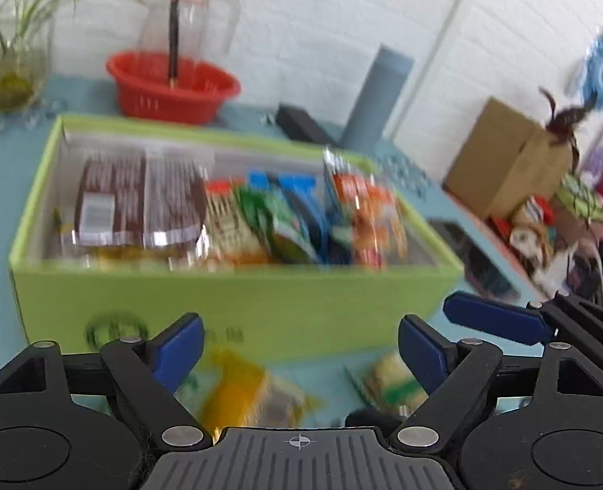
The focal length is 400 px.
(1) how far between point x=245, y=1 and point x=103, y=143
a. 63.7 cm b. 39.8 cm
Solution: b
(2) Camera-wise, point x=103, y=143 or point x=245, y=1, which is closer?
a. point x=103, y=143 b. point x=245, y=1
Solution: a
(3) How much farther from the camera is point x=103, y=214 than point x=119, y=283?
a. 0.6 cm b. 4.8 cm c. 2.4 cm d. 1.2 cm
Solution: b
(4) Estimate the camera's range to point x=178, y=150.
a. 16.3 cm b. 101.6 cm c. 55.2 cm d. 29.9 cm
Solution: d
(5) For the log: distance between point x=103, y=214 and point x=336, y=215?
a. 15.4 cm b. 8.1 cm
Solution: a
(6) I want to know how far point x=336, y=215 is from the camera.
a. 77.3 cm b. 39.0 cm c. 27.7 cm d. 54.9 cm
Solution: c
